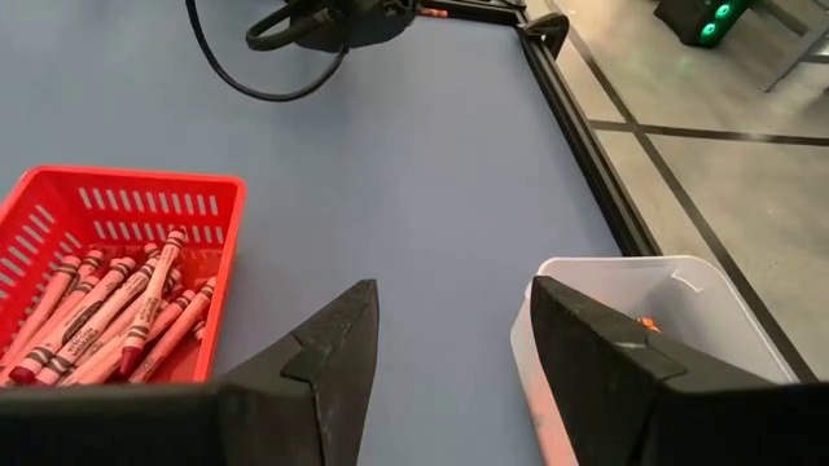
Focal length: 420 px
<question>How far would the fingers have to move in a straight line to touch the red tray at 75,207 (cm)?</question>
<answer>About 25.3 cm.</answer>
